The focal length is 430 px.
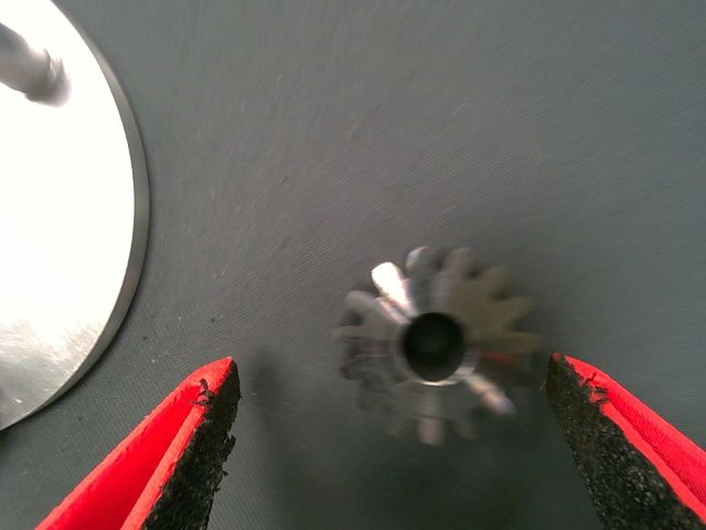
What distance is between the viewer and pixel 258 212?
0.112m

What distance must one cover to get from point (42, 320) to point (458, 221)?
0.112 meters

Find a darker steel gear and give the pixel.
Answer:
[436, 342]

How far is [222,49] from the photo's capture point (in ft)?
0.364

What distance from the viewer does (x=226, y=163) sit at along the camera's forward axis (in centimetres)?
11.2

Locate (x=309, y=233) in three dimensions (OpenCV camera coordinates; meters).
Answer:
(-0.012, -0.010, 0.112)

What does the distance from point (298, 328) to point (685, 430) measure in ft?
0.344

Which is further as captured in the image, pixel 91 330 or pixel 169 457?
pixel 91 330

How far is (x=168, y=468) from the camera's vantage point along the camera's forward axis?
0.213 feet

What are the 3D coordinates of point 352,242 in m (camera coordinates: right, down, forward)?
(-0.001, -0.008, 0.111)

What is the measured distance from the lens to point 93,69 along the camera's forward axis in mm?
106

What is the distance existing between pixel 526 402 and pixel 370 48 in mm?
101

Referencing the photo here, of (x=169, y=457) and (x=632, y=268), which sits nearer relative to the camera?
(x=169, y=457)

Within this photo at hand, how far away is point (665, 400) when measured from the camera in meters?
0.110

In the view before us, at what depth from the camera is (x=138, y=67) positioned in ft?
0.366

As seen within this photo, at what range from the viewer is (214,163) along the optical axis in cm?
11.2

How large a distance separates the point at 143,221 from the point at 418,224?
72mm

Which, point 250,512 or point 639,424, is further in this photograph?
point 250,512
